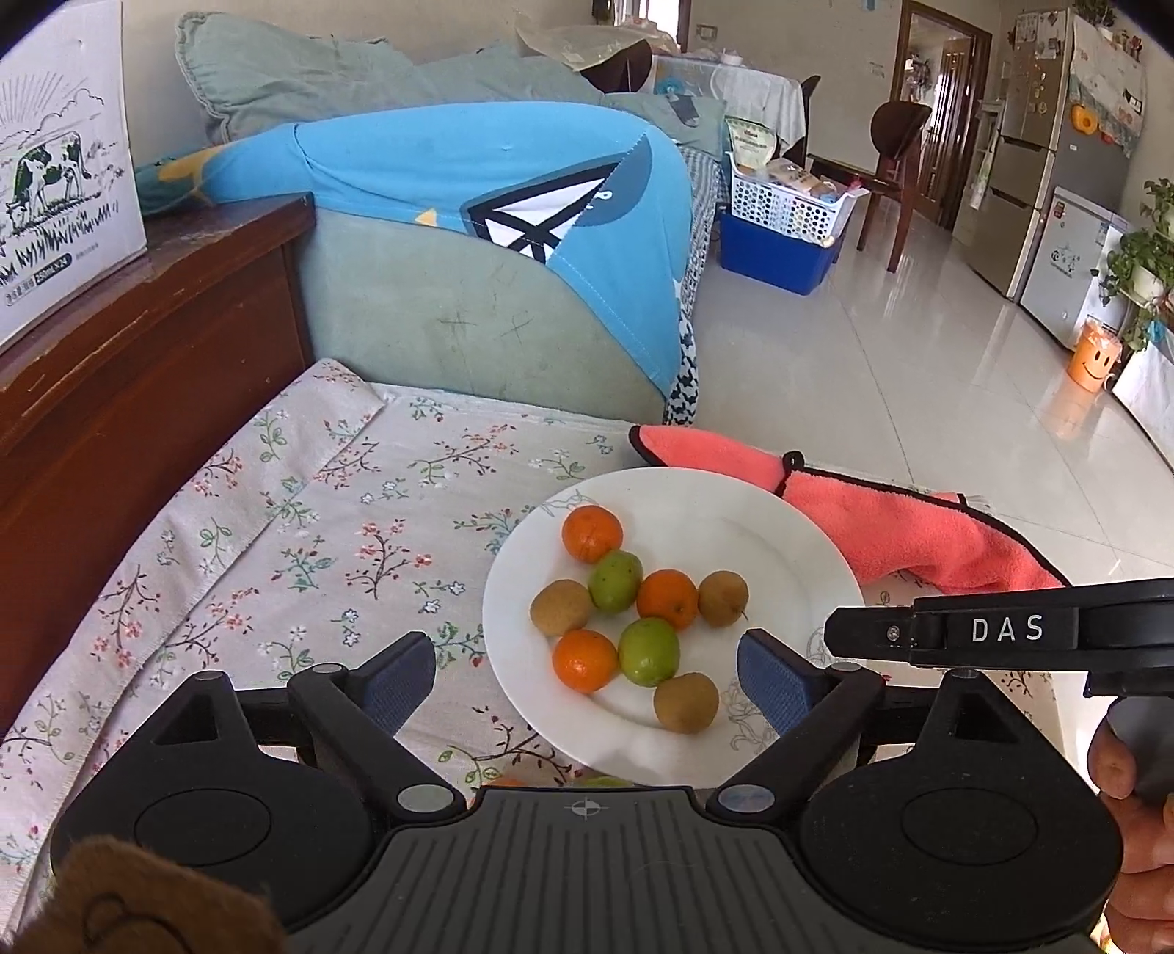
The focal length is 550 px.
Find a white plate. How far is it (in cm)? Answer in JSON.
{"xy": [695, 521], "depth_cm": 33.5}
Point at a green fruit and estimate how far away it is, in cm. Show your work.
Location: (650, 647)
Opposite edges: (649, 618), (649, 687)
Size in pixels = 687 - 618 = 69 px
Actual size: about 3.2 cm
Depth = focal length * actual size / size in pixels = 550 * 3.2 / 69 = 25.5 cm
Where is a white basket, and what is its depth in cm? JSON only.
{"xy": [772, 207], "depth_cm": 145.0}
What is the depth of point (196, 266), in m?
0.253
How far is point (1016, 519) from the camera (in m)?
0.889
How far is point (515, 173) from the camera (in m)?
0.321
